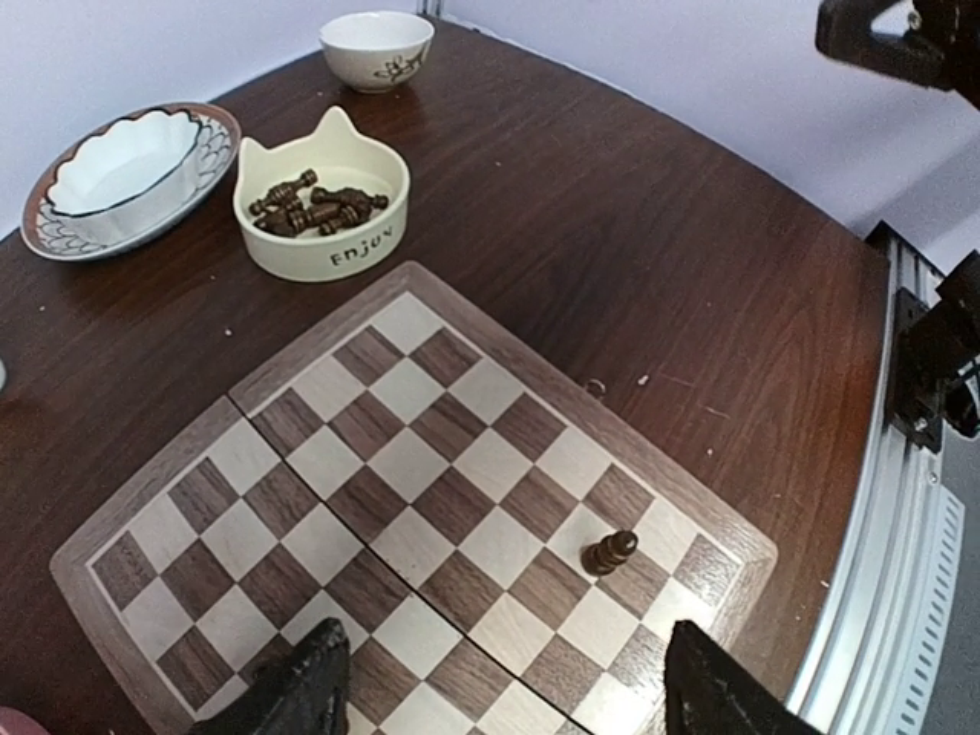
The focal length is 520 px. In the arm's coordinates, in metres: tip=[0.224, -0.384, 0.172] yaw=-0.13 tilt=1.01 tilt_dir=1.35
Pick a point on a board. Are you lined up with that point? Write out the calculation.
Board: at (406, 478)
Where the gripper would land if lowered straight down: (465, 667)
Error right in the image: about -0.032 m
Error up in the image: about 0.089 m
Image right, in the arm's axes = (cos(yaw), sin(yaw)) = (cos(-0.13), sin(-0.13)) = (0.992, -0.130)
Image up, in the arm's axes = (-sin(yaw), cos(yaw)) = (0.130, 0.992)
Move = error right * image right + error up * image up = -0.032 * (0.992, -0.130) + 0.089 * (0.130, 0.992) = (-0.020, 0.092) m
New position = tip + move = (0.224, -0.384) + (-0.020, 0.092) = (0.204, -0.292) m
Distance to move = sqrt((-0.020)^2 + 0.092^2) = 0.094 m
Lined up (within 0.02 m)? 0.094 >= 0.02, so no
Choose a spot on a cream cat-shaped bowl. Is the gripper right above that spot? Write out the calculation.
Cream cat-shaped bowl: at (345, 156)
Where the gripper would land if lowered straight down: (465, 667)
Error right in the image: about -0.112 m
Error up in the image: about 0.343 m
Image right, in the arm's axes = (cos(yaw), sin(yaw)) = (cos(-0.13), sin(-0.13)) = (0.992, -0.130)
Image up, in the arm's axes = (-sin(yaw), cos(yaw)) = (0.130, 0.992)
Move = error right * image right + error up * image up = -0.112 * (0.992, -0.130) + 0.343 * (0.130, 0.992) = (-0.067, 0.355) m
New position = tip + move = (0.224, -0.384) + (-0.067, 0.355) = (0.157, -0.029) m
Distance to move = sqrt((-0.067)^2 + 0.355^2) = 0.361 m
Lined up (within 0.02 m)? 0.361 >= 0.02, so no
